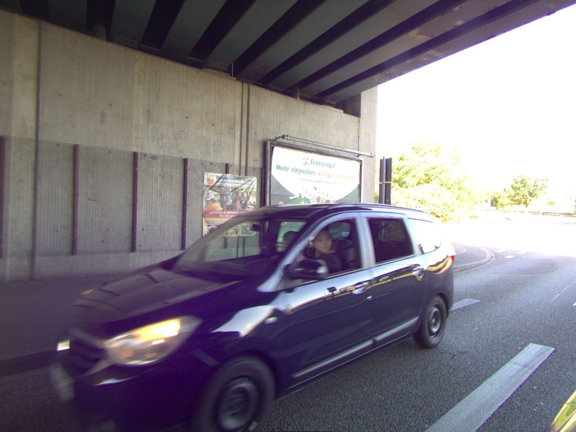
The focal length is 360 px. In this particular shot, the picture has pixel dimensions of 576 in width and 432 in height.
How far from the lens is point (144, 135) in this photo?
7625mm

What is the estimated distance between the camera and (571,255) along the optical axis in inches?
567

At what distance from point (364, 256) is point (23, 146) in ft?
20.1

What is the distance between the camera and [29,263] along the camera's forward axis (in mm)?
6515

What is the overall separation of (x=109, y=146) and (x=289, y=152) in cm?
450

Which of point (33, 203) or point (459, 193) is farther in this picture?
point (459, 193)

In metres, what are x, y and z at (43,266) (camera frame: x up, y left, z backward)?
(-0.87, 4.39, -6.61)

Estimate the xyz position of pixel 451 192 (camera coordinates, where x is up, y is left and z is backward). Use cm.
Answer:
(326, -2345, -5024)

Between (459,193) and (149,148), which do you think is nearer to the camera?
(149,148)

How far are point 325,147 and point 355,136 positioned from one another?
144 cm

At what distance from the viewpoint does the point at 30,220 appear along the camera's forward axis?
256 inches

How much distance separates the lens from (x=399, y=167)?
68779mm

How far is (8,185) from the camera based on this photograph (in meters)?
6.28

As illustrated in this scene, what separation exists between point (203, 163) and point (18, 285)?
4.10 metres

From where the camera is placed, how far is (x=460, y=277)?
8.91 m

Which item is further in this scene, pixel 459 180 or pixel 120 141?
pixel 459 180

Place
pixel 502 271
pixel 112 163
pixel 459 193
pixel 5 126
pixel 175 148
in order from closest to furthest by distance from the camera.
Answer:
pixel 5 126 < pixel 112 163 < pixel 175 148 < pixel 502 271 < pixel 459 193

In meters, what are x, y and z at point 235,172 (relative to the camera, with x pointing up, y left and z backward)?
(1.05, 1.31, -9.02)

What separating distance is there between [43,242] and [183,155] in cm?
309

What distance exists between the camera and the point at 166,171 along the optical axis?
7.92m

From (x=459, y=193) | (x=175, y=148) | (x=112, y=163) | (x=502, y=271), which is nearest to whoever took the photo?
(x=112, y=163)

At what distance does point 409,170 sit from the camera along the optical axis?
6497 cm

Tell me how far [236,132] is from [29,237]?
15.6 feet
